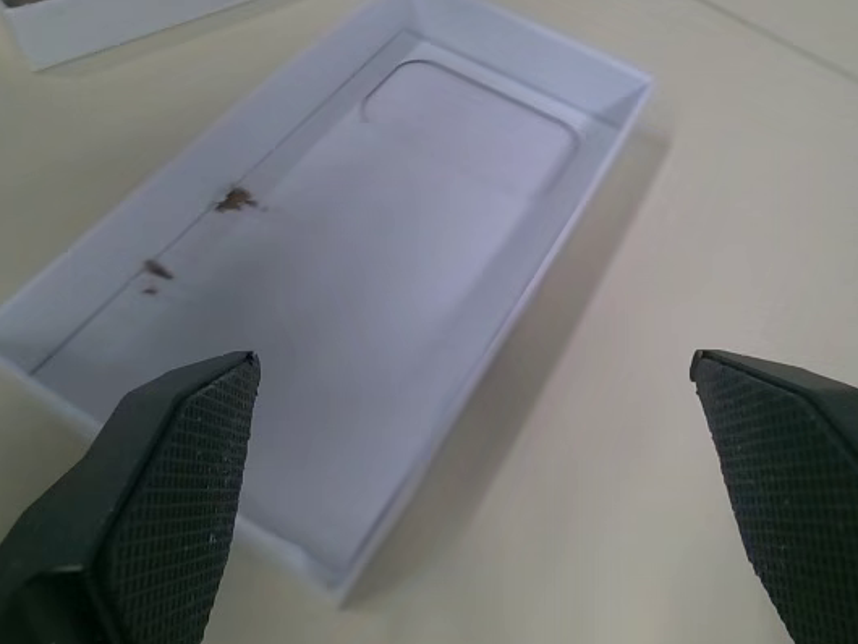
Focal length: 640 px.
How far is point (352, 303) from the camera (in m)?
0.190
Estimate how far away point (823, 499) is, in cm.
7.0
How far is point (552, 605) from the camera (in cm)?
15.0
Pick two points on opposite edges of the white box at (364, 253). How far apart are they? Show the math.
Actual size ≈ 11.2 cm
Edge pixels: (197, 142), (500, 344)
Apparent size = √((500 - 197)² + (344 - 142)²) = 364 px
